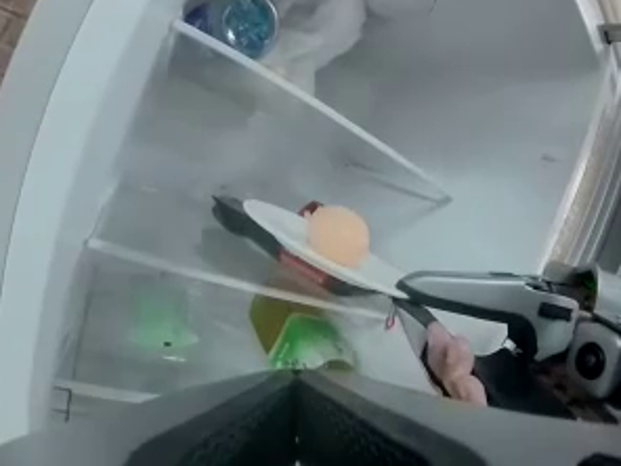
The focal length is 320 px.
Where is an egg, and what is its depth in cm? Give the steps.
Location: (336, 234)
Edge pixels: (307, 237), (368, 237)
Apparent size = 368 - 307 = 61 px
Real size: about 4.4 cm
Depth = focal length * real size / apparent size = 320 * 4.4 / 61 = 23.1 cm
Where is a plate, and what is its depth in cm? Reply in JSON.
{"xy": [382, 282], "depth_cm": 20.0}
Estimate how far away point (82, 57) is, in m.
0.098
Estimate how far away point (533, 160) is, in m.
0.346
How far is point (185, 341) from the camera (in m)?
0.438
